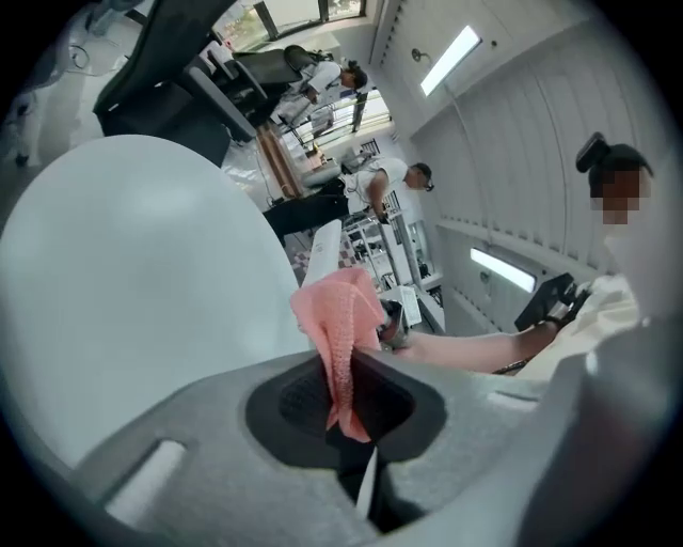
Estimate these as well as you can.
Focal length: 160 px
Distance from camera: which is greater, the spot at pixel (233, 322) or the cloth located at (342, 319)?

the spot at pixel (233, 322)

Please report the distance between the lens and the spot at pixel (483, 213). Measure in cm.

201.3cm

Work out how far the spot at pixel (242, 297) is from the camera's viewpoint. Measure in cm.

23.3cm

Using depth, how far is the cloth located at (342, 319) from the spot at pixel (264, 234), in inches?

13.6in

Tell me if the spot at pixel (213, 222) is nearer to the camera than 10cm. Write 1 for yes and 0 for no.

0

